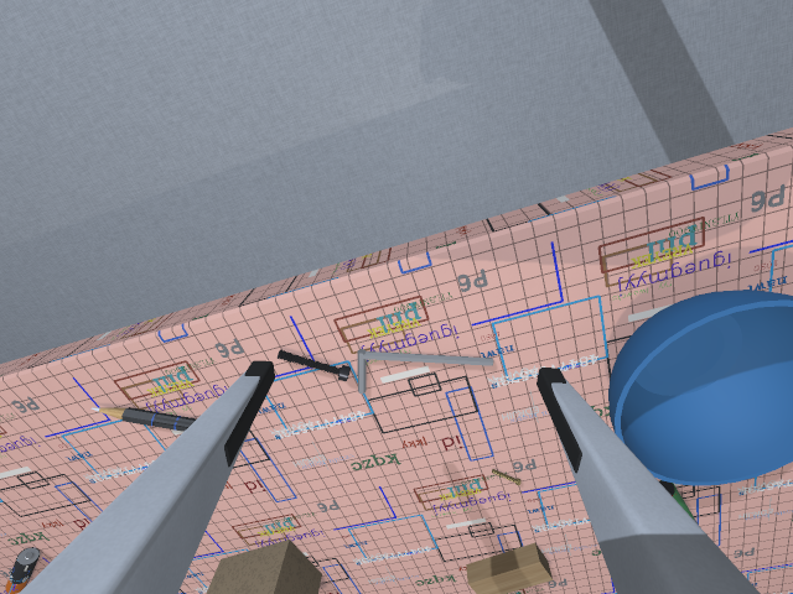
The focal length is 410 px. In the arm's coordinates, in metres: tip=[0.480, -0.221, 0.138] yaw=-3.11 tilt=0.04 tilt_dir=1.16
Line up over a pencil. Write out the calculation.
Pencil: pixel (149, 417)
Spot straight below the gripper: (412, 273)
Error right in the picture ≈ -0.168 m
Error up in the picture ≈ -0.105 m
Picture right, in the arm's axes = (cos(yaw), sin(yaw)) = (cos(-3.11), sin(-3.11)) = (-1.000, -0.032)
Picture up, in the arm's axes = (-sin(yaw), cos(yaw)) = (0.032, -1.000)
Move = error right × picture right + error up × picture up = -0.168 × (-1.000, -0.032) + (-0.105) × (0.032, -1.000) = (0.165, 0.110) m
Goal = tip + move = (0.480, -0.221) + (0.165, 0.110) = (0.645, -0.111) m
Length of the move = √(0.165² + 0.110²) = 0.198 m
Lined up already (within 0.02 m)? 0.198 ≥ 0.02, so no
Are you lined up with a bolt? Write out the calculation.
Bolt: pixel (317, 365)
Spot straight below the gripper: (412, 273)
Error right in the picture ≈ -0.055 m
Error up in the picture ≈ -0.059 m
Picture right, in the arm's axes = (cos(yaw), sin(yaw)) = (cos(-3.11), sin(-3.11)) = (-1.000, -0.032)
Picture up, in the arm's axes = (-sin(yaw), cos(yaw)) = (0.032, -1.000)
Move = error right × picture right + error up × picture up = -0.055 × (-1.000, -0.032) + (-0.059) × (0.032, -1.000) = (0.053, 0.061) m
Goal = tip + move = (0.480, -0.221) + (0.053, 0.061) = (0.533, -0.160) m
Length of the move = √(0.053² + 0.061²) = 0.081 m
Lined up (within 0.02 m)? 0.081 ≥ 0.02, so no
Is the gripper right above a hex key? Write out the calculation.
Hex key: pixel (411, 358)
Spot straight below the gripper: (412, 273)
Error right in the picture ≈ 0.001 m
Error up in the picture ≈ -0.053 m
Picture right, in the arm's axes = (cos(yaw), sin(yaw)) = (cos(-3.11), sin(-3.11)) = (-1.000, -0.032)
Picture up, in the arm's axes = (-sin(yaw), cos(yaw)) = (0.032, -1.000)
Move = error right × picture right + error up × picture up = 0.001 × (-1.000, -0.032) + (-0.053) × (0.032, -1.000) = (-0.003, 0.053) m
Goal = tip + move = (0.480, -0.221) + (-0.003, 0.053) = (0.477, -0.168) m
Length of the move = √((-0.003)² + 0.053²) = 0.053 m
Lined up (within 0.02 m)? 0.053 ≥ 0.02, so no
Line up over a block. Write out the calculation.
Block: pixel (509, 571)
Spot straight below the gripper: (412, 273)
Error right in the picture ≈ 0.083 m
Error up in the picture ≈ -0.248 m
Picture right, in the arm's axes = (cos(yaw), sin(yaw)) = (cos(-3.11), sin(-3.11)) = (-1.000, -0.032)
Picture up, in the arm's axes = (-sin(yaw), cos(yaw)) = (0.032, -1.000)
Move = error right × picture right + error up × picture up = 0.083 × (-1.000, -0.032) + (-0.248) × (0.032, -1.000) = (-0.091, 0.245) m
Goal = tip + move = (0.480, -0.221) + (-0.091, 0.245) = (0.389, 0.024) m
Length of the move = √((-0.091)² + 0.245²) = 0.261 m
Lined up already (within 0.02 m)? 0.261 ≥ 0.02, so no
